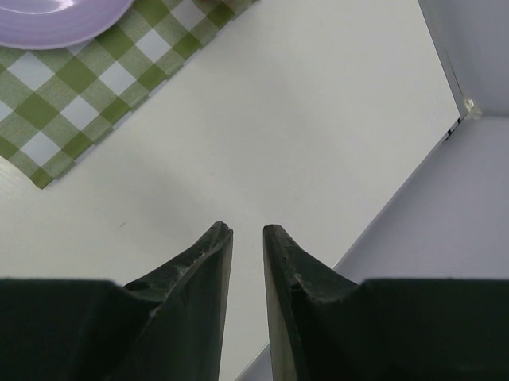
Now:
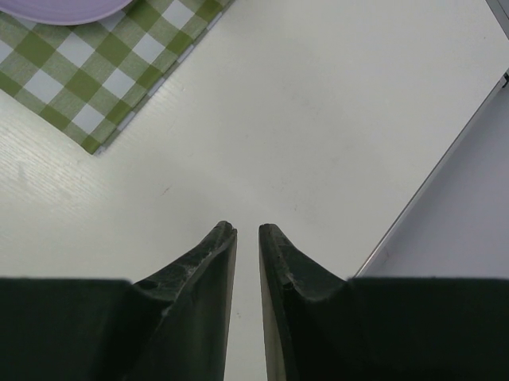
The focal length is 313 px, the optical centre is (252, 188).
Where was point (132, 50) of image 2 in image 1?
[98, 78]
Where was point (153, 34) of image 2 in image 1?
[124, 63]
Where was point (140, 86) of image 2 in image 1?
[104, 119]
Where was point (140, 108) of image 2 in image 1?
[102, 140]
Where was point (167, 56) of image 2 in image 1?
[137, 90]
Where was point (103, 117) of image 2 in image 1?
[59, 148]
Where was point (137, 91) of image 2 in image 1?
[100, 125]
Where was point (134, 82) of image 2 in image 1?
[98, 113]
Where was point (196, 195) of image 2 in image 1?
[153, 231]
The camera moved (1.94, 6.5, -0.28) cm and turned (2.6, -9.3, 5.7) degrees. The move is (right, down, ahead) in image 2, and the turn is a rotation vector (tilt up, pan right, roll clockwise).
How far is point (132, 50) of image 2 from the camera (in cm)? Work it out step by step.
In image 1: (98, 78)
Lens distortion: small
Without the rotation = (98, 78) rotated by (-2.6, 9.3, -5.7) degrees = (150, 112)
Parallax in y = 112 - 50 = 62 px
Pixels from centre = 112 - 188 = -76 px
Depth = (focal length * move down - pixels from centre * move ahead) / parallax = (313 * 6.5 - (-76) * (-0.28)) / 62 = (2034.5 - 21.28) / 62 = 2013.22 / 62 = 32.5 cm
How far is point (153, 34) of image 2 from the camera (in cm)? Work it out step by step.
In image 1: (124, 63)
Lens distortion: small
Without the rotation = (124, 63) rotated by (-2.6, 9.3, -5.7) degrees = (171, 95)
Parallax in y = 95 - 34 = 61 px
Pixels from centre = 95 - 188 = -93 px
Depth = (focal length * move down - pixels from centre * move ahead) / parallax = (313 * 6.5 - (-93) * (-0.28)) / 61 = (2034.5 - 26.04) / 61 = 2008.46 / 61 = 32.9 cm
